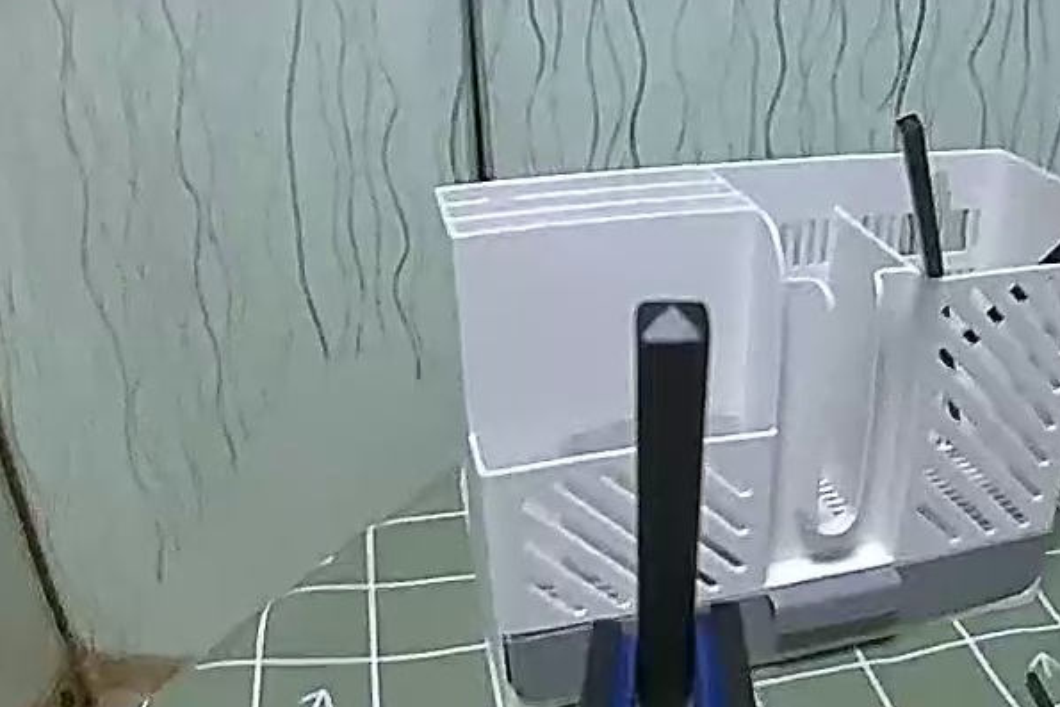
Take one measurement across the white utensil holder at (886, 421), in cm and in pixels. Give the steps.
Physical size ≈ 18.8 cm
Edges: (765, 162), (810, 644)
Size in the image = sqrt((810 - 765)^2 + (644 - 162)^2) = 484 px
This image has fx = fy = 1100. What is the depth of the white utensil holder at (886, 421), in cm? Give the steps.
Depth = focal length * physical size / size in the image = 1100 * 18.8 / 484 = 42.7 cm
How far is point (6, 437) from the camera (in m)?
0.834
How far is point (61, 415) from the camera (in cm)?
82.3
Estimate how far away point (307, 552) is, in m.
0.882
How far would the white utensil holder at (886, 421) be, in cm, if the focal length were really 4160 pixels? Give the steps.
Depth = focal length * physical size / size in the image = 4160 * 18.8 / 484 = 161.6 cm
